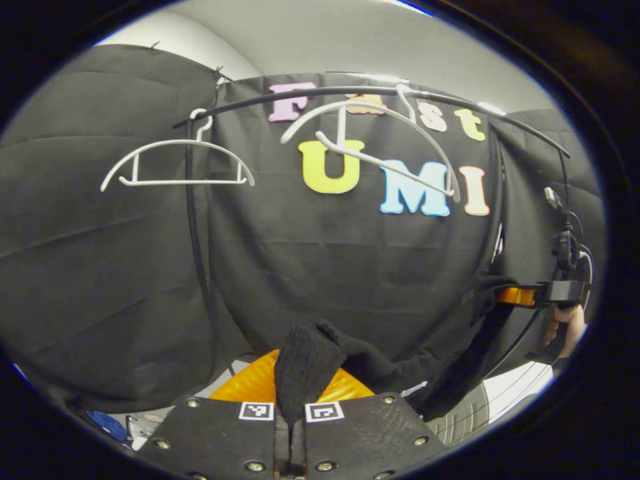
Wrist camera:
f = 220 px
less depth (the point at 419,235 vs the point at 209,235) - the point at 419,235
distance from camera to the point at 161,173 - 71 cm
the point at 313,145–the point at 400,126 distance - 44 cm
